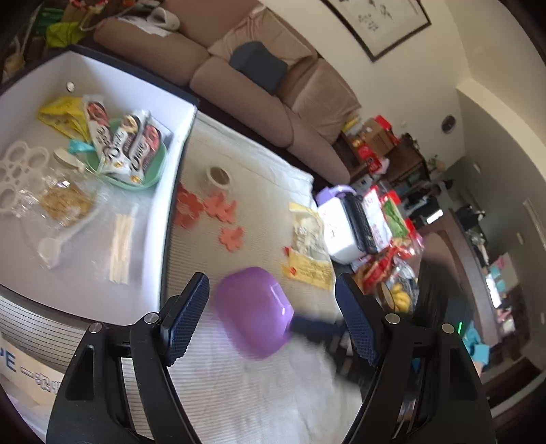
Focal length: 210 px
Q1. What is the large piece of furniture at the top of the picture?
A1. A brown sofa.

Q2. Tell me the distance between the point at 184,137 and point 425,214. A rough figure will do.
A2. about 355 centimeters

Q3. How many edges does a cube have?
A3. A cube has 12 edges.

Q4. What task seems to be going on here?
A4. Small household items seem to be getting sorted or tidied up with a gripper.

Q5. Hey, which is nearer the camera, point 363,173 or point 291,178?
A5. point 291,178

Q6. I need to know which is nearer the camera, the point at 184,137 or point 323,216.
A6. the point at 184,137

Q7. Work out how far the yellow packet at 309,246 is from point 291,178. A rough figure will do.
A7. about 23 centimeters

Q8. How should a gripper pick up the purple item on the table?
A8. Pinch it gently by its rim so that the thin plastic doesn't bend or slip.

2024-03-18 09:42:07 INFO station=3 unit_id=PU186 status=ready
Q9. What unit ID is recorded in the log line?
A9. The unit ID in the log line is PU186.

